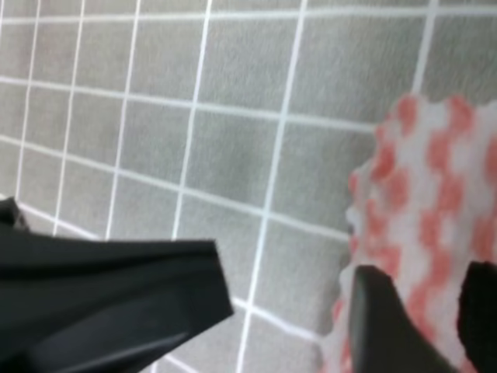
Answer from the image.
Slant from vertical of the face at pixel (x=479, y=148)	82°
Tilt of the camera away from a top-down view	37°
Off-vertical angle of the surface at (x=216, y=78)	90°
